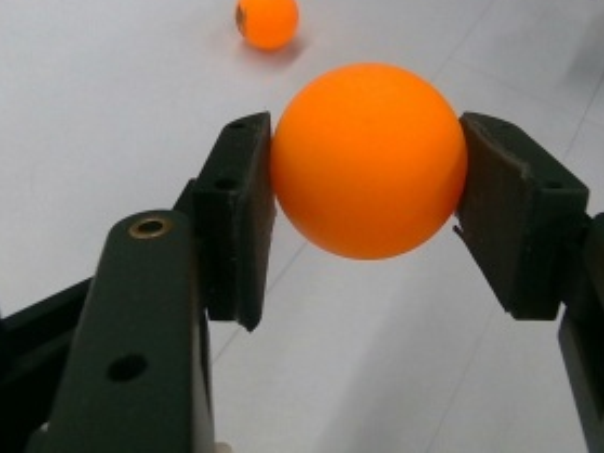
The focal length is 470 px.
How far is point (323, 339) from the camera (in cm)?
20.7
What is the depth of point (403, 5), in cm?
34.5
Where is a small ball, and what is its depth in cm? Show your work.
Location: (269, 14)
Opposite edges: (237, 16), (297, 16)
Size in pixels = 297 - 237 = 60 px
True size ≈ 3.7 cm
Distance from the camera = focal length × true size / size in pixels = 470 × 3.7 / 60 = 29.0 cm
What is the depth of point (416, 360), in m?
0.204
